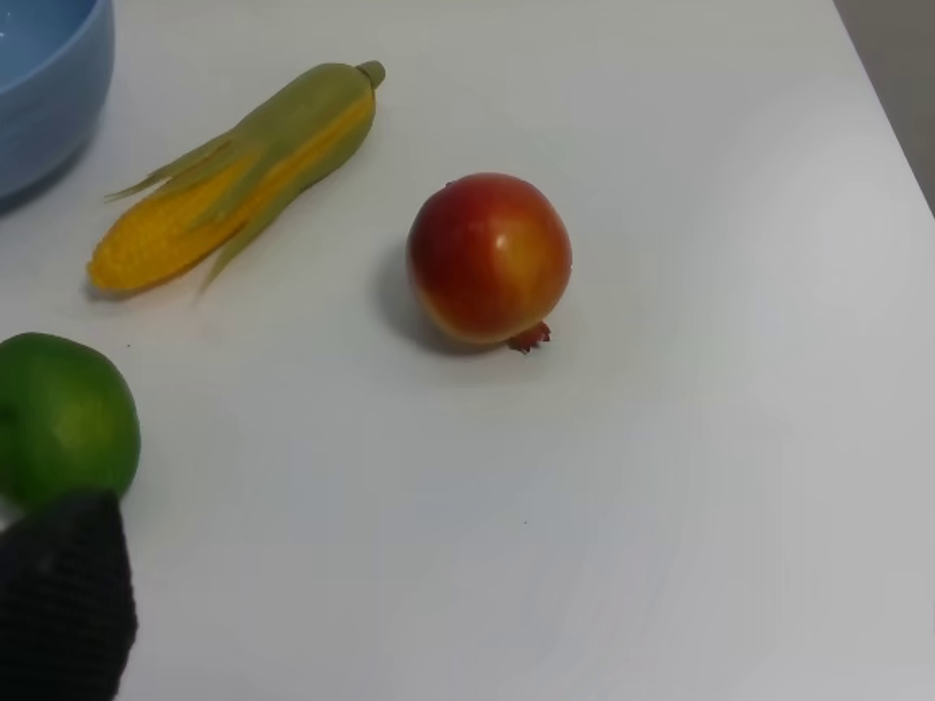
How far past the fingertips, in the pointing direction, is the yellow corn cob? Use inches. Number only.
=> 14.6
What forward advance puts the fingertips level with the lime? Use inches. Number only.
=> 9.0
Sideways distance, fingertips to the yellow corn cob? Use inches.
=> left by 5.8
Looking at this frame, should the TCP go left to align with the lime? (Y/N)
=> Y
